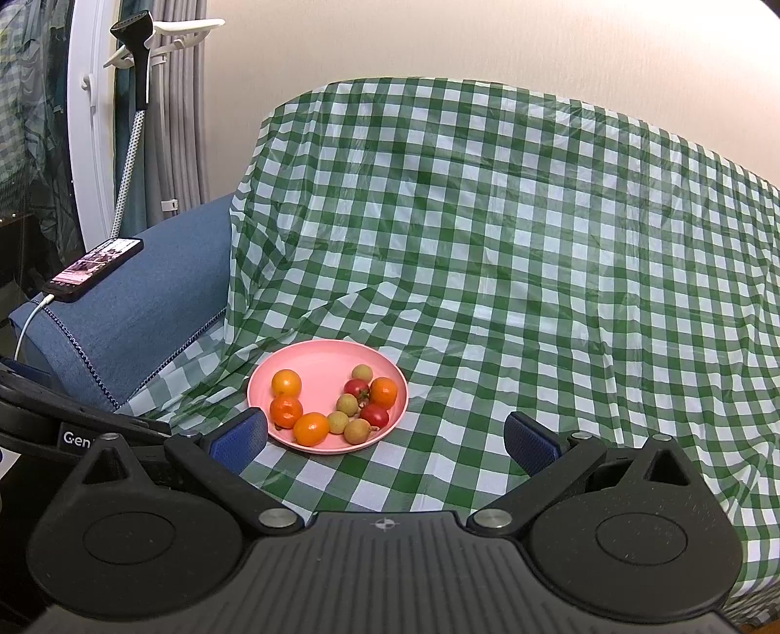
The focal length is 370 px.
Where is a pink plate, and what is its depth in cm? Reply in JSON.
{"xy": [317, 358], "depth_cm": 50.6}
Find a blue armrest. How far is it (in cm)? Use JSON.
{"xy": [146, 292], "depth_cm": 39.0}
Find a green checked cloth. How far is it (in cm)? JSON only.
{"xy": [536, 243], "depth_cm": 65.8}
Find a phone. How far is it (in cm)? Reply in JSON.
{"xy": [92, 266], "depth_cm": 35.0}
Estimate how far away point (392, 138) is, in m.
0.696
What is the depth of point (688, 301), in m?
0.548
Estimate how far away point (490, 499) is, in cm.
34.1
